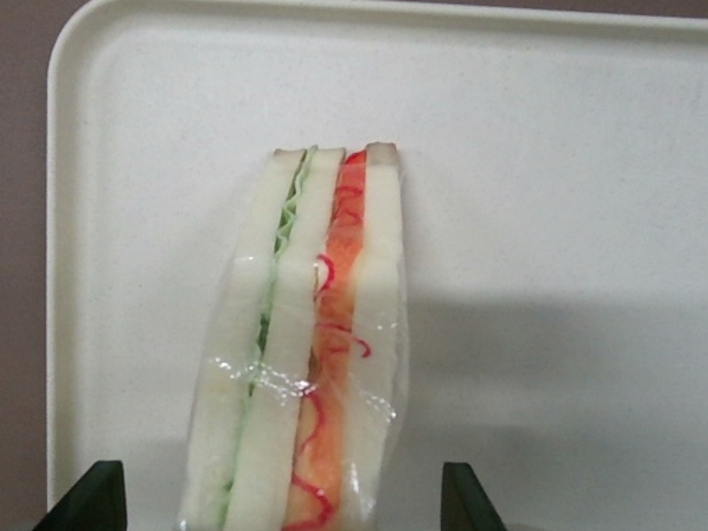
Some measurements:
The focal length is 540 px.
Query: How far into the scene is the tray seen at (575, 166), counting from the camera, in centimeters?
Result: 20.3cm.
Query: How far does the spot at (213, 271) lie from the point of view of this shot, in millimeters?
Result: 210mm.
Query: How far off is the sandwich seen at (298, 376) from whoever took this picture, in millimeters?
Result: 135mm.
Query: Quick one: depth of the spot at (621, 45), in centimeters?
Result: 19.9cm.
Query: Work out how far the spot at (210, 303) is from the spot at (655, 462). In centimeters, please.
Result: 18.5cm.
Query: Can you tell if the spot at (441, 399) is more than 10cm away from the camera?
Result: Yep.
